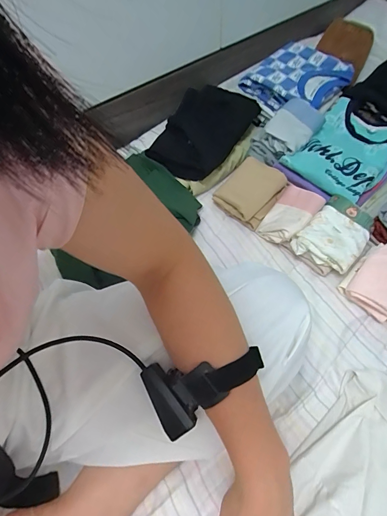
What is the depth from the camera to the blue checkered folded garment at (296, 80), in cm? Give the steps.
Edges: (239, 80), (351, 79)
Actual size across the line of sight ≈ 22.8 cm
Size in pixels = √((351 - 239)² + (80 - 79)²) = 112 px
Focal length ≈ 340 px
Depth = focal length × actual size / size in pixels = 340 × 22.8 / 112 = 69.2 cm
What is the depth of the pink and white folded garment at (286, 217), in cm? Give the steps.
Edges: (309, 190), (271, 242)
Actual size across the line of sight ≈ 10.5 cm
Size in pixels = √((309 - 271)² + (242 - 190)²) = 64 px
Depth = focal length × actual size / size in pixels = 340 × 10.5 / 64 = 55.8 cm
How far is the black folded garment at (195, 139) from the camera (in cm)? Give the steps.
Edges: (234, 92), (175, 177)
Actual size across the line of sight ≈ 19.9 cm
Size in pixels = √((234 - 175)² + (177 - 92)²) = 103 px
Depth = focal length × actual size / size in pixels = 340 × 19.9 / 103 = 65.7 cm
